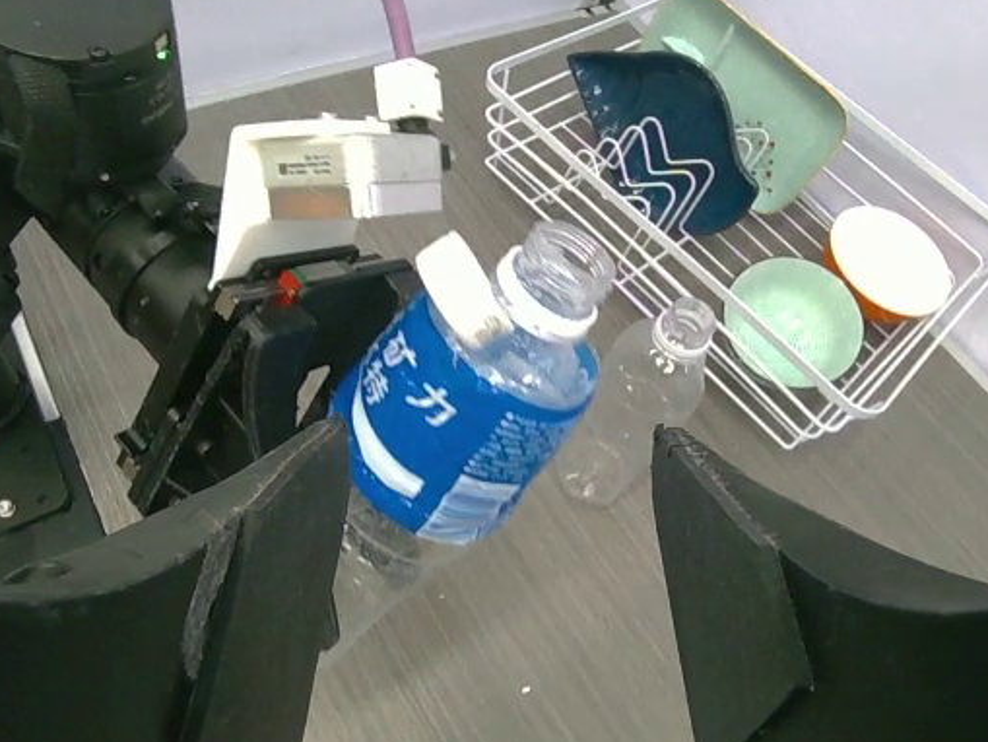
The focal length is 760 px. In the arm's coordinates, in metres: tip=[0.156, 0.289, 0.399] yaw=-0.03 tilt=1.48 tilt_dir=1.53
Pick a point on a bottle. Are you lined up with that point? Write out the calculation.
Bottle: at (472, 389)
Where the gripper would land if lowered vertically: (400, 734)
Error right in the picture ~ 0.000 m
Error up in the picture ~ 0.037 m
Picture right, in the arm's axes = (cos(yaw), sin(yaw)) = (cos(-0.03), sin(-0.03)) = (1.000, -0.030)
Picture up, in the arm's axes = (-sin(yaw), cos(yaw)) = (0.030, 1.000)
Move = error right * picture right + error up * picture up = 0.000 * (1.000, -0.030) + 0.037 * (0.030, 1.000) = (0.001, 0.037) m
Target = tip + move = (0.156, 0.289) + (0.001, 0.037) = (0.157, 0.326) m
Length of the move = sqrt(0.001**2 + 0.037**2) = 0.037 m
Lined up (within 0.02 m)? 0.037 >= 0.02, so no
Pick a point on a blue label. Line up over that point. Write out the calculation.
Blue label: at (451, 451)
Where the gripper would land if lowered vertically: (400, 734)
Error right in the picture ~ -0.004 m
Error up in the picture ~ 0.027 m
Picture right, in the arm's axes = (cos(yaw), sin(yaw)) = (cos(-0.03), sin(-0.03)) = (1.000, -0.030)
Picture up, in the arm's axes = (-sin(yaw), cos(yaw)) = (0.030, 1.000)
Move = error right * picture right + error up * picture up = -0.004 * (1.000, -0.030) + 0.027 * (0.030, 1.000) = (-0.003, 0.027) m
Target = tip + move = (0.156, 0.289) + (-0.003, 0.027) = (0.153, 0.316) m
Length of the move = sqrt((-0.003)**2 + 0.027**2) = 0.027 m
Already lined up (within 0.02 m)? 0.027 >= 0.02, so no
